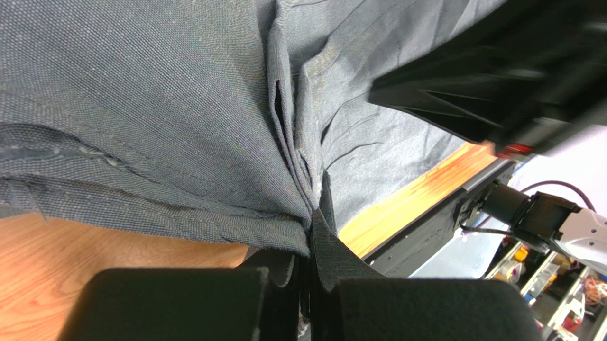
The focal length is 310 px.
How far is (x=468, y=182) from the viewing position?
514 mm

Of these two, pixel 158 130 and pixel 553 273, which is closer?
pixel 158 130

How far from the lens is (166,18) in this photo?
12.7 cm

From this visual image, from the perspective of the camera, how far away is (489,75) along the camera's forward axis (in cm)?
14.4

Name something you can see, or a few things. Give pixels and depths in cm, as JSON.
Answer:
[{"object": "grey cloth", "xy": [142, 85], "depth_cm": 12.4}]

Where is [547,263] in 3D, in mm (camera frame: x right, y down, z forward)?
(3261, 1230, 4150)

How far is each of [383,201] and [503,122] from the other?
0.194 metres

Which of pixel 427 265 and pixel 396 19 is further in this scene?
pixel 427 265

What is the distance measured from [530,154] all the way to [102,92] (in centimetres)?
21.2

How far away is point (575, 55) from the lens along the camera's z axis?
119 mm

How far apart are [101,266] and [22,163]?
0.086 metres

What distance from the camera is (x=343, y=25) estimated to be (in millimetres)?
193

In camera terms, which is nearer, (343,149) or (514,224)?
(343,149)

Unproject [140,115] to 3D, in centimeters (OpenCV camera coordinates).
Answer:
(-7.0, -2.4, 12.8)

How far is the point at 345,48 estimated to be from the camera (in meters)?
0.201

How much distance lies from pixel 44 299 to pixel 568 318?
5097mm

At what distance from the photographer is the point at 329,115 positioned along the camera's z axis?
222mm

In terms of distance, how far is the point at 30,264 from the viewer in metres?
0.149
